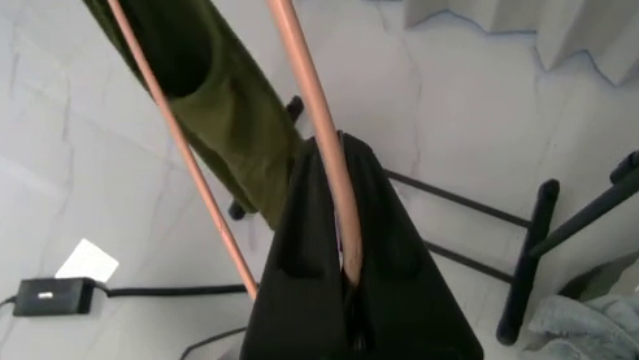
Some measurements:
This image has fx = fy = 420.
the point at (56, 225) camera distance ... 1.3 metres
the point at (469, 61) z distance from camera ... 1.2 metres
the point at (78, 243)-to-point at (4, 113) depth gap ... 0.3 metres
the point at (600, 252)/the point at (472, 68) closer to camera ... The point at (600, 252)
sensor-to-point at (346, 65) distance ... 1.3 metres
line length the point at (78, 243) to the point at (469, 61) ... 1.3 metres
